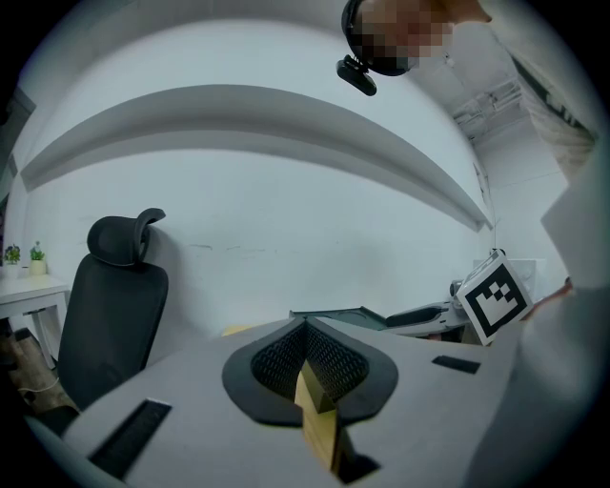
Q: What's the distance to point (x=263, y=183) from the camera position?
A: 17.6 in
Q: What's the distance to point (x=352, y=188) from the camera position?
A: 21.5 in
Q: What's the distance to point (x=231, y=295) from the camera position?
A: 15.8 in
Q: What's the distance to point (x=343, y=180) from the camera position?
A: 21.1 in
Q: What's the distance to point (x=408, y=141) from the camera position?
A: 18.3 in
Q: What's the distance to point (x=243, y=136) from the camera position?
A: 17.0 in
